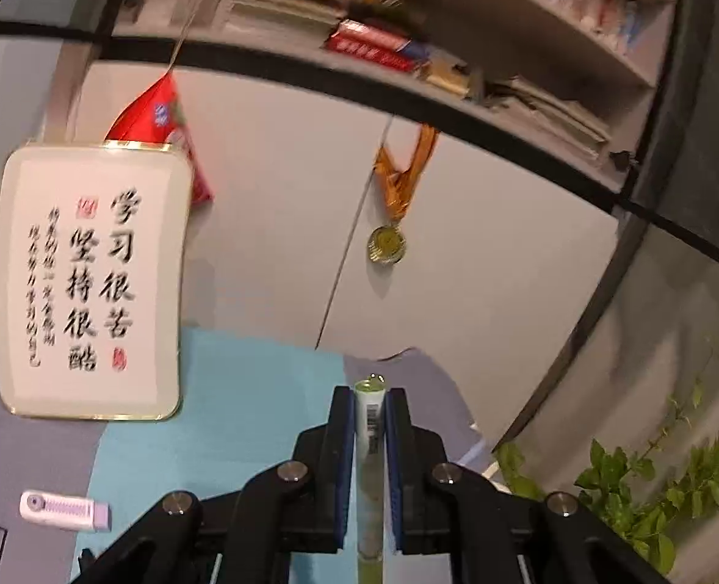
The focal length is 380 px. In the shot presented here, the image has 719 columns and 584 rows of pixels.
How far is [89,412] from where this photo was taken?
25.6cm

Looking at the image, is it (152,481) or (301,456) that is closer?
(301,456)

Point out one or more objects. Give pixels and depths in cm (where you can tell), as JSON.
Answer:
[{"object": "framed calligraphy board", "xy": [92, 279], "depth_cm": 25.5}, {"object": "medal", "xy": [387, 243], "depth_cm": 58.9}, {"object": "white-lilac correction tape", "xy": [65, 511]}, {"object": "green pen", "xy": [370, 516]}]

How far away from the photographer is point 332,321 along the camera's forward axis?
663mm

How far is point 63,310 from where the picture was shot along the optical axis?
242 mm

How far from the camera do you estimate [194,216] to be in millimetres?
543

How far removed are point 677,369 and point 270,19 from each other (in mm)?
954

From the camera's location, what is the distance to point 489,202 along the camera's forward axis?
590mm

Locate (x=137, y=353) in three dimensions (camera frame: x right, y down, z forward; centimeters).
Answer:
(-19.3, 5.1, 27.9)

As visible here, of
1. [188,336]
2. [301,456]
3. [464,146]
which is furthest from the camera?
[464,146]

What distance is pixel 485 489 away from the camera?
0.068m

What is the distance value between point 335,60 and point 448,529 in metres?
0.573

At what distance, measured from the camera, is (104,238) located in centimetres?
25.7

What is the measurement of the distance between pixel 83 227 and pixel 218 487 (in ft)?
0.792

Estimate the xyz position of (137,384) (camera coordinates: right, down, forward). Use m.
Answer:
(-0.196, 0.079, 0.280)

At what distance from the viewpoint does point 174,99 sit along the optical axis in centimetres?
42.4

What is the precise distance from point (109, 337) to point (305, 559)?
24.0 cm

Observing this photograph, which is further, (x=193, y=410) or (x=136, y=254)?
(x=193, y=410)
